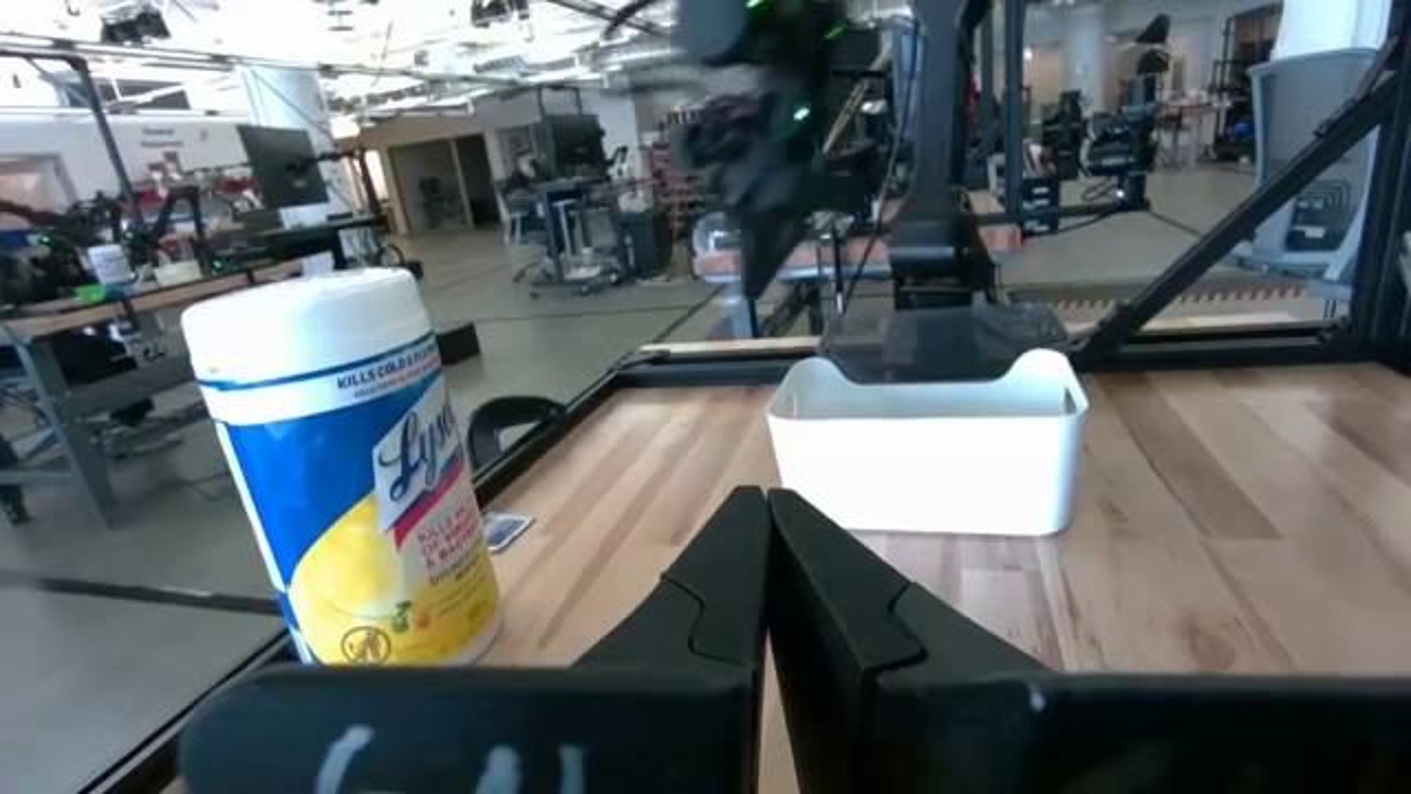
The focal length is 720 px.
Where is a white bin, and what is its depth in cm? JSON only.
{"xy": [909, 455], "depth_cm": 42.9}
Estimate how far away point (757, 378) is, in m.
0.782
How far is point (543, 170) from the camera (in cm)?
478.3
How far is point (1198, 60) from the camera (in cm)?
358.0
